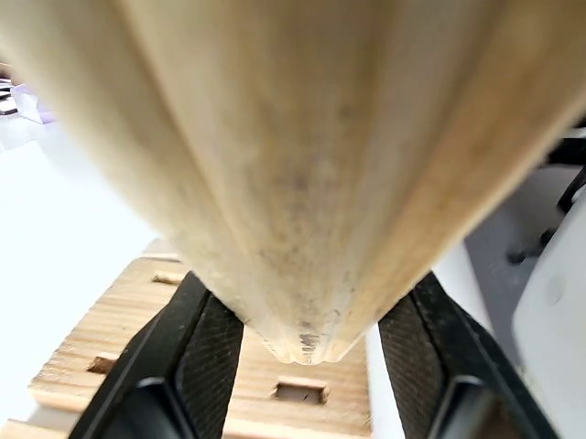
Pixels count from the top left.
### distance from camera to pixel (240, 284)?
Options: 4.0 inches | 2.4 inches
2.4 inches

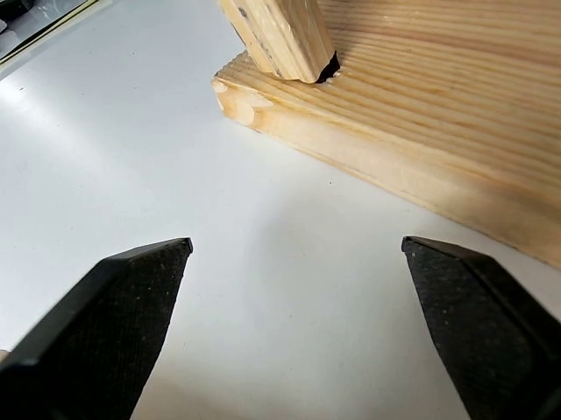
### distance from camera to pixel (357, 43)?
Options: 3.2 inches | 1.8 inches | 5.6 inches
5.6 inches

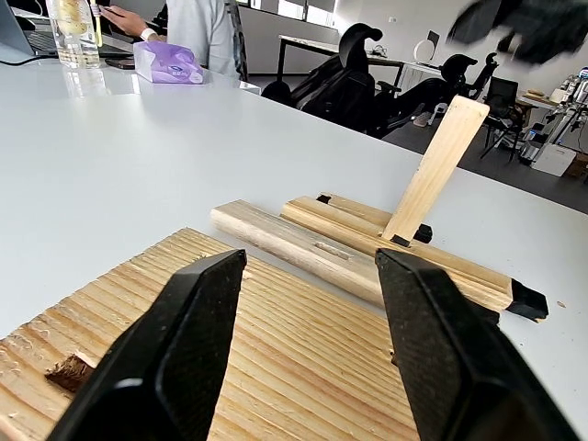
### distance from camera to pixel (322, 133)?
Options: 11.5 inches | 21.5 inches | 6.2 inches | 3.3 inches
21.5 inches

